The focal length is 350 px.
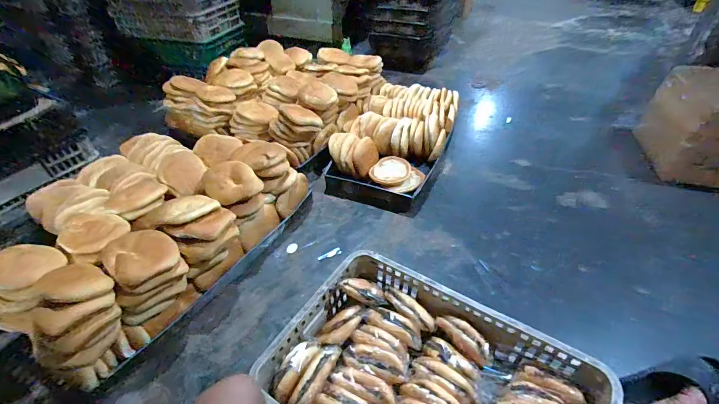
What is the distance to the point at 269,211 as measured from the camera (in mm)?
1115

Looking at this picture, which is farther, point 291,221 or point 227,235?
point 291,221

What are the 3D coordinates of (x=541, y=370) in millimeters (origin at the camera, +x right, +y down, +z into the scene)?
(398, 368, 762)

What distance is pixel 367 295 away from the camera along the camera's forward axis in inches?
34.01

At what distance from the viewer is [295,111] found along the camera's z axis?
53.32 inches

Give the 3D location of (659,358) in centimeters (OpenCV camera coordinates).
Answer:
(76.0, 39.9, 88.3)

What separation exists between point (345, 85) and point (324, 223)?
64.7 centimetres

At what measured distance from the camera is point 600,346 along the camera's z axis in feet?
3.213

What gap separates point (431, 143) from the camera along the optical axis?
1437mm

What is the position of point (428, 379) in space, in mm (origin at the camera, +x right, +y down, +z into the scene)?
(144, 372, 727)

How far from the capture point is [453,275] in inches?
43.89

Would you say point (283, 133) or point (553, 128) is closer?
point (283, 133)

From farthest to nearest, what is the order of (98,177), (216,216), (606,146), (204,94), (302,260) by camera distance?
1. (606,146)
2. (204,94)
3. (98,177)
4. (302,260)
5. (216,216)

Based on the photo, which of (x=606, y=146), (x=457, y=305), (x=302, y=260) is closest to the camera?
(x=457, y=305)

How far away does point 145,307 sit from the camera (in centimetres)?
82.9

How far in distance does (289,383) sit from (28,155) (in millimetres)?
1370

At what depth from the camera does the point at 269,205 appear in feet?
3.649

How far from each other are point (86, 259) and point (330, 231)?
0.689m

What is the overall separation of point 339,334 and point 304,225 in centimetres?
49.2

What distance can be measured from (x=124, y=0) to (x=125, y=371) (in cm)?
177.5

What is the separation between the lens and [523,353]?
79.5 centimetres

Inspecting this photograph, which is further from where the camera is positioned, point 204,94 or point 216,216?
point 204,94

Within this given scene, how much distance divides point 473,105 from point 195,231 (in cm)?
197.1
